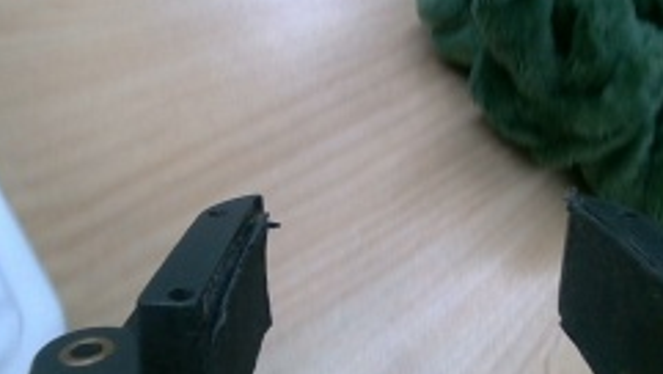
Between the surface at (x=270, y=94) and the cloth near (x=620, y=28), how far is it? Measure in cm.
12.0 cm
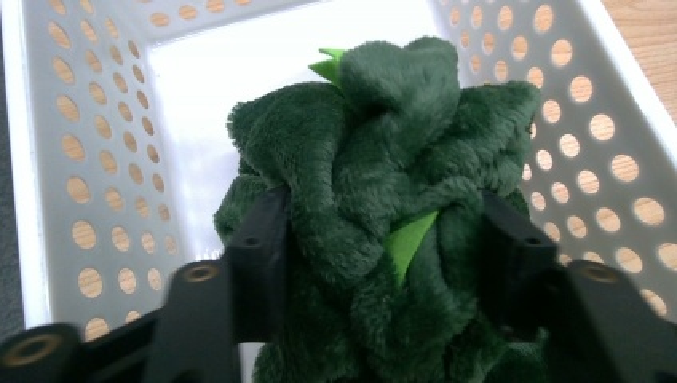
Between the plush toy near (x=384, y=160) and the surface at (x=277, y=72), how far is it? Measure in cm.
11.5 cm
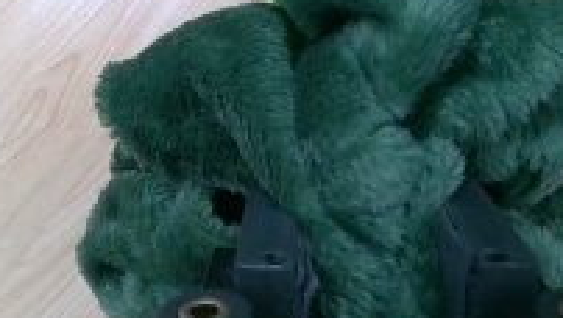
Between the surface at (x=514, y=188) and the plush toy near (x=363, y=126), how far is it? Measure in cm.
3.0 cm
